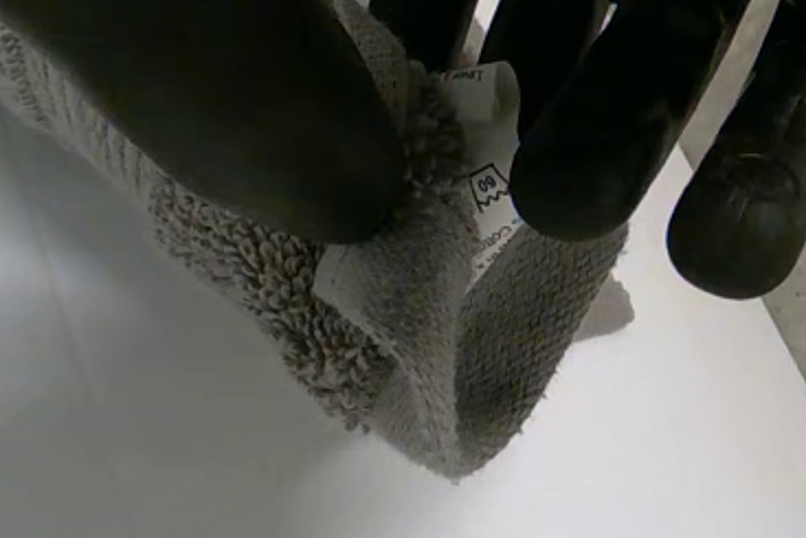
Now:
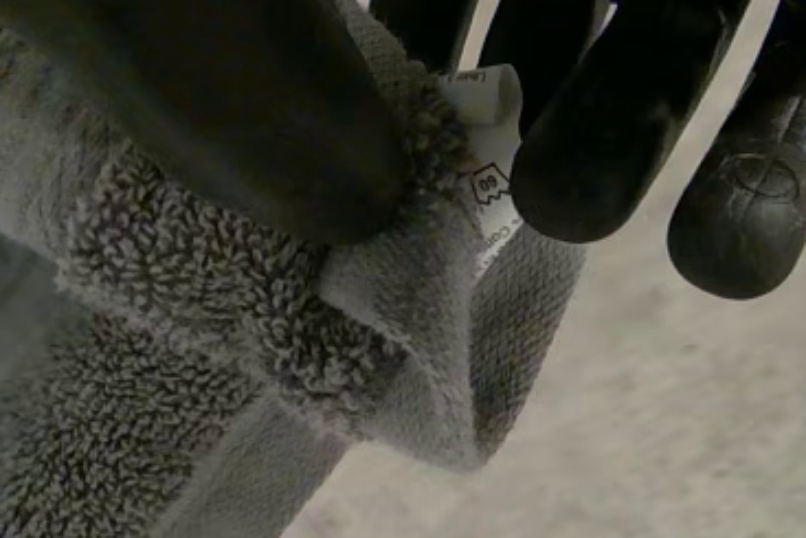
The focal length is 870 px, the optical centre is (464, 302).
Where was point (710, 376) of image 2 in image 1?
out of view
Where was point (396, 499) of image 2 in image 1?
out of view
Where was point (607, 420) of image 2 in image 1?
out of view
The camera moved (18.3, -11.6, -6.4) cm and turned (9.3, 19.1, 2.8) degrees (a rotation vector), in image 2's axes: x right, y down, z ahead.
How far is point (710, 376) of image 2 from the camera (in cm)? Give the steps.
In image 1: out of view, so can't triangulate
Depth by eye: about 64.5 cm
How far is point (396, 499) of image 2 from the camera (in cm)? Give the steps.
In image 1: out of view, so can't triangulate
Depth by eye: about 70.6 cm
